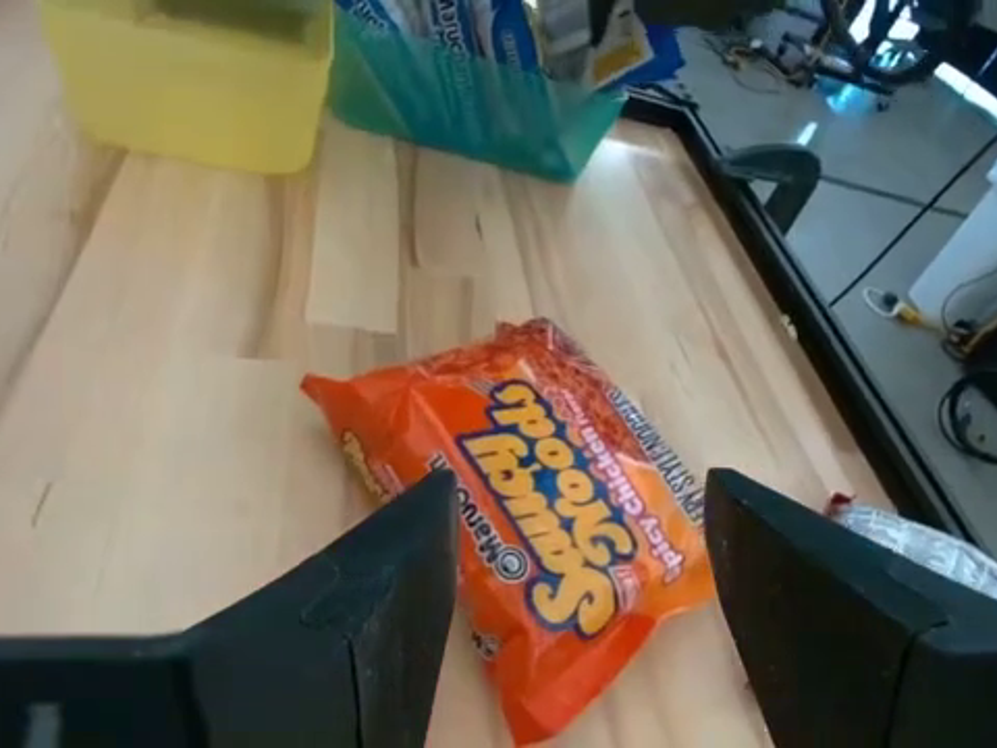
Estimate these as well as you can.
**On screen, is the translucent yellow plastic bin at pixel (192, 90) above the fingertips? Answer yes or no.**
yes

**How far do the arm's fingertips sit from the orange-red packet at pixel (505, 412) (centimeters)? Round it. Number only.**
13

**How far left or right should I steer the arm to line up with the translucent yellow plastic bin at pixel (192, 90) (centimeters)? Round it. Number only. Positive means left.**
17

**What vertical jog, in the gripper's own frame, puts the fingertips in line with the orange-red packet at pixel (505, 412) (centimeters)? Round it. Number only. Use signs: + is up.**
-4

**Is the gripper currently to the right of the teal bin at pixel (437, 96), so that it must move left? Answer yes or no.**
yes

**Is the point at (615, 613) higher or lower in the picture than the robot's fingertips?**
lower

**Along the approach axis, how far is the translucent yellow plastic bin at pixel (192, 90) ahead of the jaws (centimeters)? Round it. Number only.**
25

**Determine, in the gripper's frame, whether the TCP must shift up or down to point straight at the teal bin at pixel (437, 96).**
up

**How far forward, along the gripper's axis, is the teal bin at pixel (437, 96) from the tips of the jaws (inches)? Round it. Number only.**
14

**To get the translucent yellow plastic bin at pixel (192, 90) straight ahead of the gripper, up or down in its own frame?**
up

